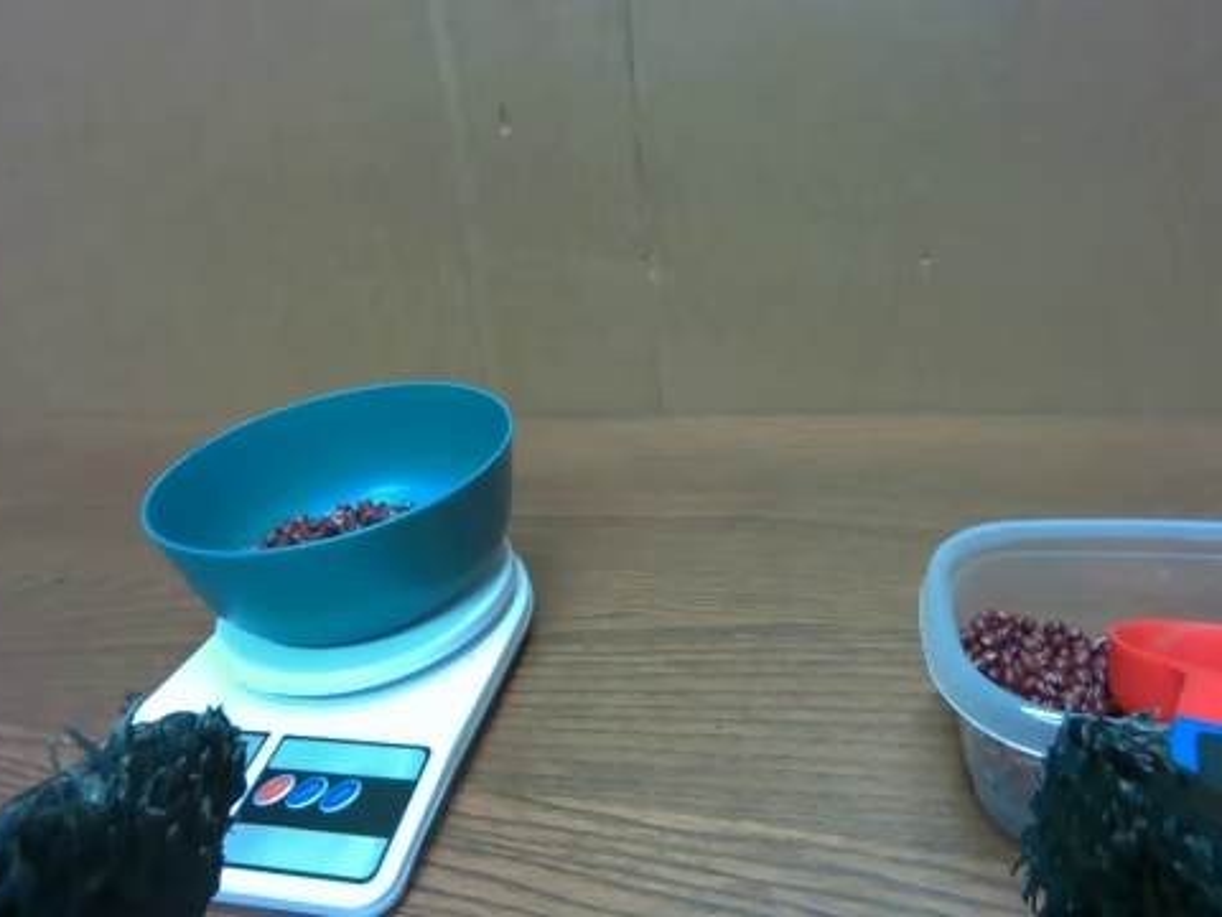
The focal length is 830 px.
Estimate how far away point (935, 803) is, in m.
0.301
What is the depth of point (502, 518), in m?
0.385
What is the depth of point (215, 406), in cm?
75.7
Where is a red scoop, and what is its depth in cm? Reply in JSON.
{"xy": [1218, 673], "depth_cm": 25.4}
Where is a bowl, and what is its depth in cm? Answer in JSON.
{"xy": [408, 441], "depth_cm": 46.1}
